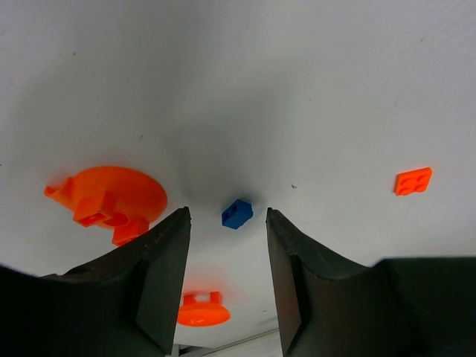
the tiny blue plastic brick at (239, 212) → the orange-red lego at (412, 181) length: 0.092 m
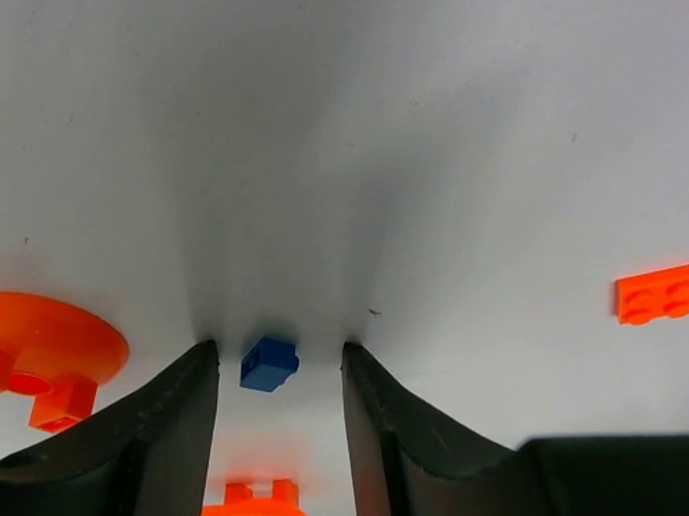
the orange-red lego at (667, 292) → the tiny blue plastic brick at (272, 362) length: 0.094 m
